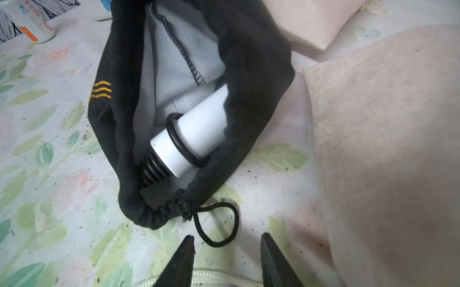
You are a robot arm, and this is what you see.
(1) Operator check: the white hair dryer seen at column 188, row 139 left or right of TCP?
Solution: Left!
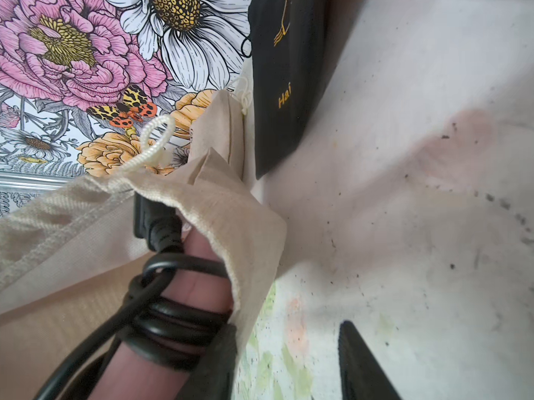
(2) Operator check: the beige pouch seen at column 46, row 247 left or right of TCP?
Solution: Left!
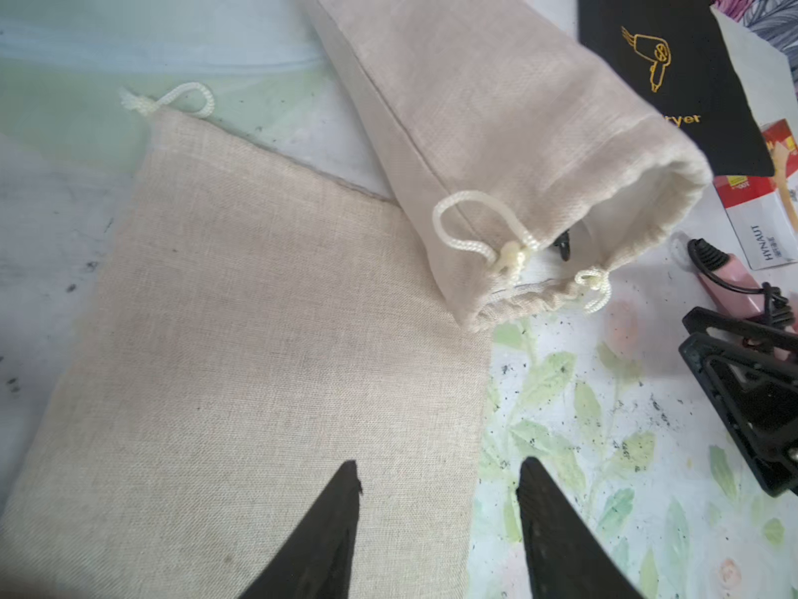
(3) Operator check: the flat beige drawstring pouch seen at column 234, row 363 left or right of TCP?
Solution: Left!
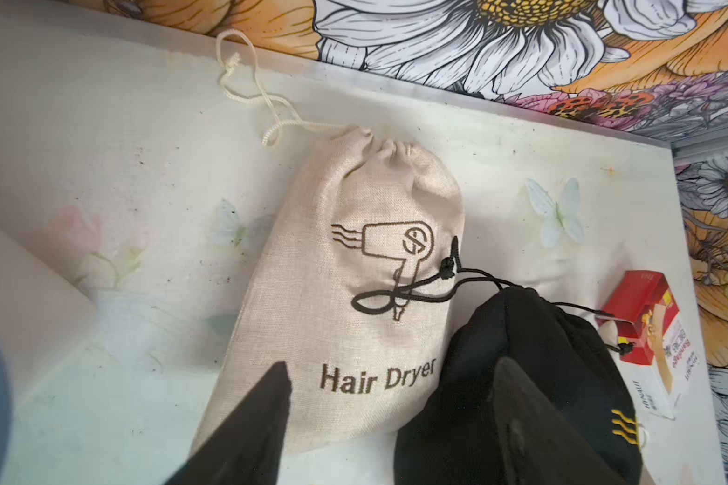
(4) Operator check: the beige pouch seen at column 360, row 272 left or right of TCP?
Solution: Left!
